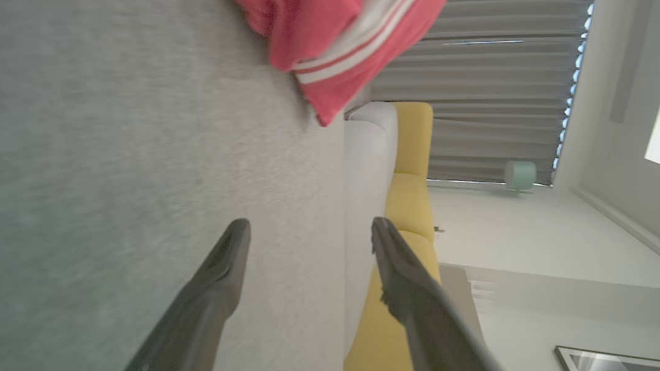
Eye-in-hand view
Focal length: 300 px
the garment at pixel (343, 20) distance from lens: 13.4cm
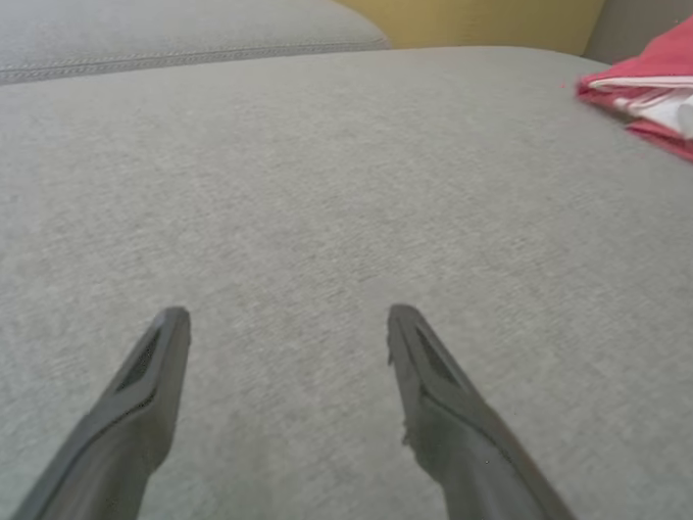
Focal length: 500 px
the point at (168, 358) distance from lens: 8.4cm
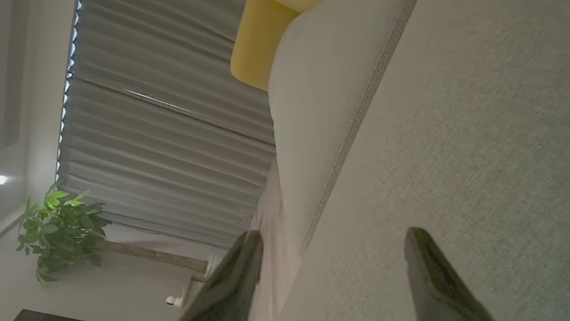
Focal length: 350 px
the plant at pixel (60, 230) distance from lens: 313.4cm
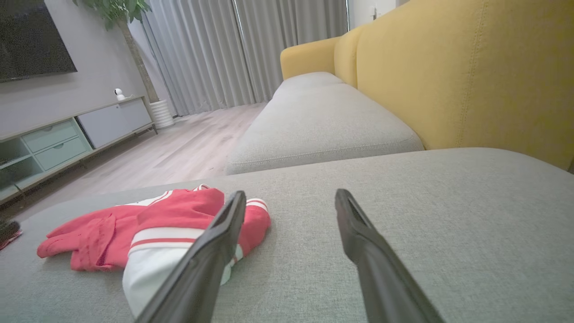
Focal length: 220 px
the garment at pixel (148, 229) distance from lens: 19.5cm
